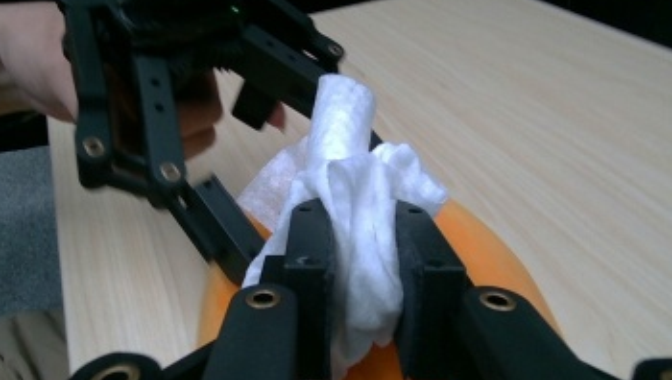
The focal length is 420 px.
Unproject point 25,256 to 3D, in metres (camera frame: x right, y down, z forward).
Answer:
(-0.843, 0.180, 1.080)

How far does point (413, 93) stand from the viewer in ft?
1.30

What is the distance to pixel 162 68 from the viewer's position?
144 mm

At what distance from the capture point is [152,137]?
0.13m

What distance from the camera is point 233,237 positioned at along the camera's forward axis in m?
0.11

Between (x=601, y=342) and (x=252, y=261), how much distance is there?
0.20 metres

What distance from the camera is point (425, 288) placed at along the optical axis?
70mm

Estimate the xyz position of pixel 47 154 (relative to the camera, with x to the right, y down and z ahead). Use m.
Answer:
(-1.008, -0.124, 1.400)

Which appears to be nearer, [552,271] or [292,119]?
[552,271]

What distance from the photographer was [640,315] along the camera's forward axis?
22.6 centimetres

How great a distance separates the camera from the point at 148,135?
12.9 centimetres

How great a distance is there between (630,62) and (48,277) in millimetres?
1246

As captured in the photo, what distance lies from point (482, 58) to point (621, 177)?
197 millimetres

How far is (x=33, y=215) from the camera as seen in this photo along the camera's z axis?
1185 mm

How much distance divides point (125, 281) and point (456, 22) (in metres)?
0.47

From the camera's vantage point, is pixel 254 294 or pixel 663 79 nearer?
pixel 254 294

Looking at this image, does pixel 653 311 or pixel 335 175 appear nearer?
pixel 335 175

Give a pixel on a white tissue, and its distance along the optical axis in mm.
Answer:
(354,221), 83 mm
